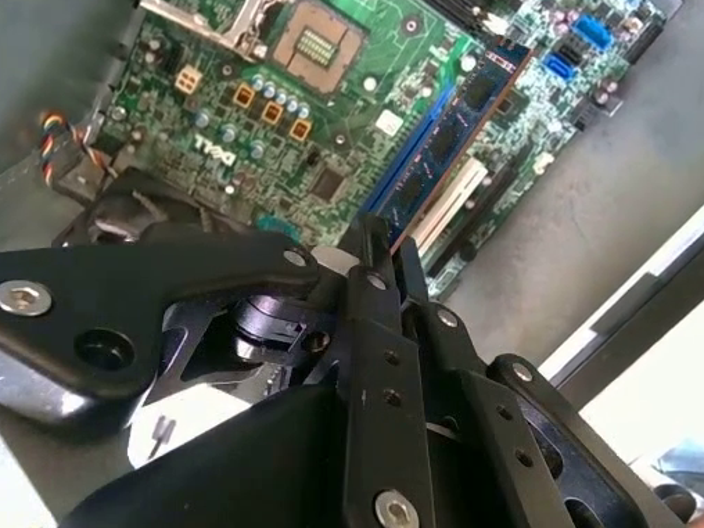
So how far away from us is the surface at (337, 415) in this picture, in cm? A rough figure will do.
8 cm

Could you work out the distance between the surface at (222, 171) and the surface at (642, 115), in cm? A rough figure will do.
24 cm

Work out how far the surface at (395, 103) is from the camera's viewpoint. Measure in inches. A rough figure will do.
13 in

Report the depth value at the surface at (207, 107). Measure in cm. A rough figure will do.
32 cm

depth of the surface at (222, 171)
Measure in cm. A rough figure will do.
34 cm

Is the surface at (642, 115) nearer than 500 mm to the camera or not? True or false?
true

